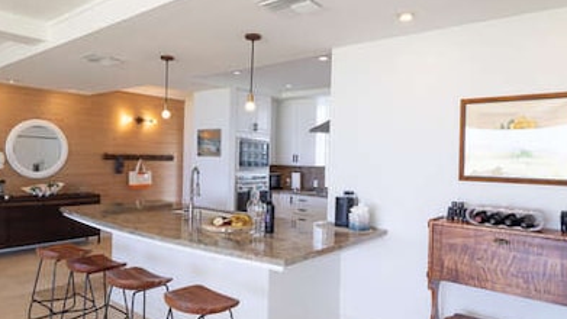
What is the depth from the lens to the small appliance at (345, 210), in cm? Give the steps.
Edges: (346, 190), (344, 227)
Physical span parallel to the image plane ≈ 31.1 cm
Apparent span = √((346 - 344)² + (227 - 190)²) = 37 px
Focal length ≈ 400 px
Depth = focal length × physical span / apparent span = 400 × 31.1 / 37 = 336.2 cm
